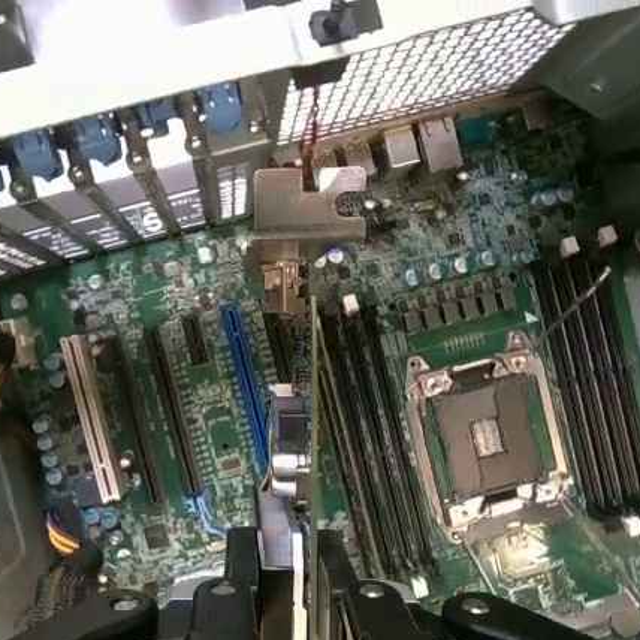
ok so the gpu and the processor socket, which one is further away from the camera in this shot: Probably the processor socket.
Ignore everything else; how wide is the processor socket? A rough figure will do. Approximately 8 centimetres.
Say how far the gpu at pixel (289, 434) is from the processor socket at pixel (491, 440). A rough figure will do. 20 centimetres
